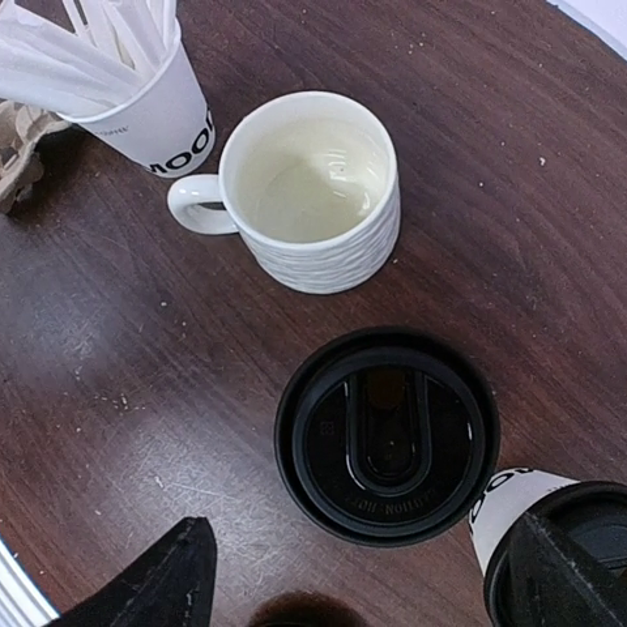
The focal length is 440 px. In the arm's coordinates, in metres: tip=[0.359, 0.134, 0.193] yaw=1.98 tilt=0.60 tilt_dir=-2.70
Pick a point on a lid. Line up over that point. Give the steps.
Lid: pixel (388, 423)
Going straight down, the gripper lands at: (366, 492)
Offset right in the image ≈ 0.009 m
Offset up in the image ≈ 0.026 m
Image right, in the arm's axes = (cos(yaw), sin(yaw)) = (cos(1.98), sin(1.98)) = (-0.398, 0.917)
Image up, in the arm's axes = (-sin(yaw), cos(yaw)) = (-0.917, -0.398)
Move = offset right × image right + offset up × image up = 0.009 × (-0.398, 0.917) + 0.026 × (-0.917, -0.398) = (-0.027, -0.002) m
New position = tip + move = (0.359, 0.134) + (-0.027, -0.002) = (0.332, 0.132) m
Distance to move = √((-0.027)² + (-0.002)²) = 0.027 m
Lined up already (within 0.02 m)? 0.027 ≥ 0.02, so no
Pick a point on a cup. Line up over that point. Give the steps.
Cup: pixel (306, 182)
Going straight down, the gripper lands at: (366, 492)
Offset right in the image ≈ -0.038 m
Offset up in the image ≈ 0.176 m
Image right, in the arm's axes = (cos(yaw), sin(yaw)) = (cos(1.98), sin(1.98)) = (-0.398, 0.917)
Image up, in the arm's axes = (-sin(yaw), cos(yaw)) = (-0.917, -0.398)
Move = offset right × image right + offset up × image up = -0.038 × (-0.398, 0.917) + 0.176 × (-0.917, -0.398) = (-0.146, -0.105) m
New position = tip + move = (0.359, 0.134) + (-0.146, -0.105) = (0.213, 0.029) m
Distance to move = √((-0.146)² + (-0.105)²) = 0.180 m
Lined up already (within 0.02 m)? 0.180 ≥ 0.02, so no
